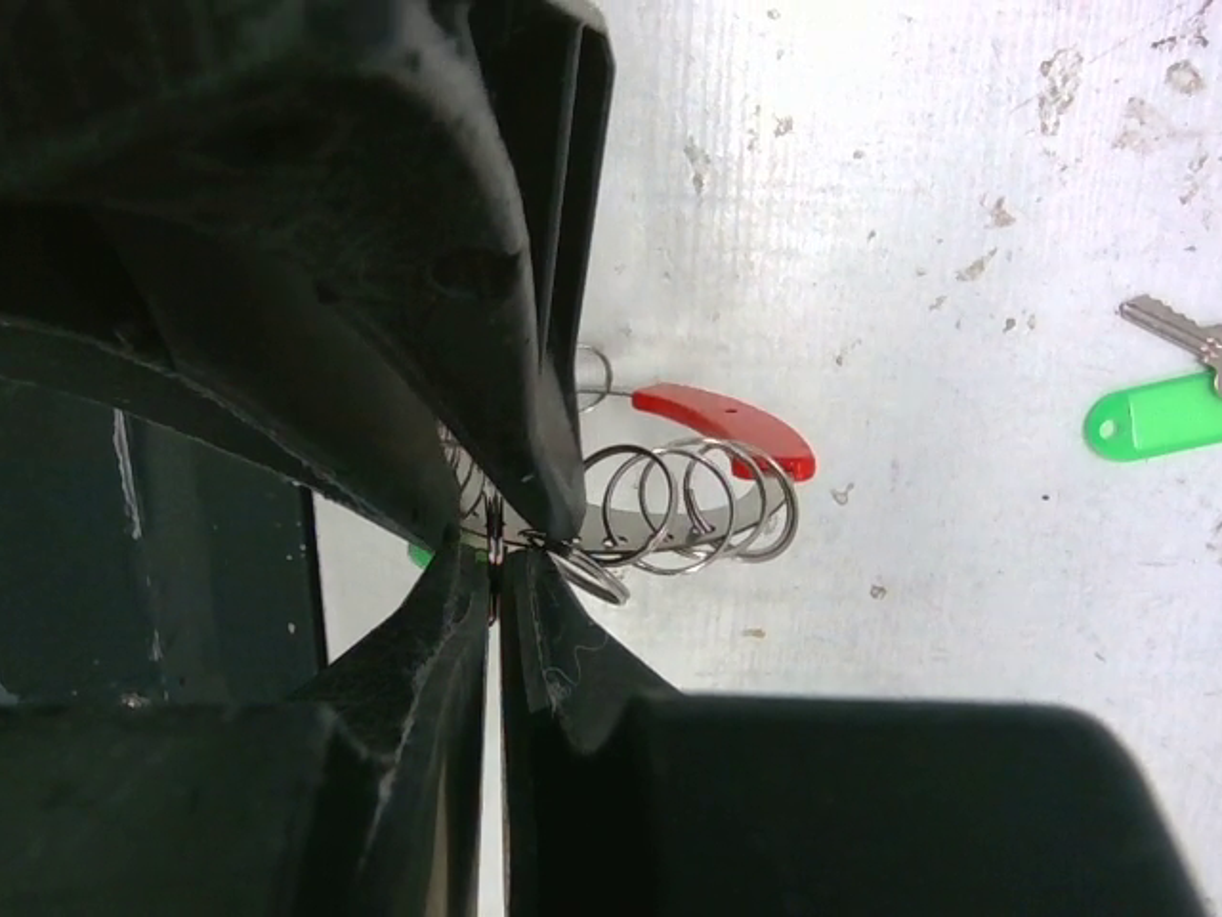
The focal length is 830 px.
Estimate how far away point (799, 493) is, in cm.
27.0
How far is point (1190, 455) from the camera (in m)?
0.253
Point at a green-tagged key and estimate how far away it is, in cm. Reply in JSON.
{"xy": [1159, 419], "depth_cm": 24.9}
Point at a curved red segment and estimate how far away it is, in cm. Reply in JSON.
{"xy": [709, 411], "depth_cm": 25.9}
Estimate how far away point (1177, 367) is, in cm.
24.6
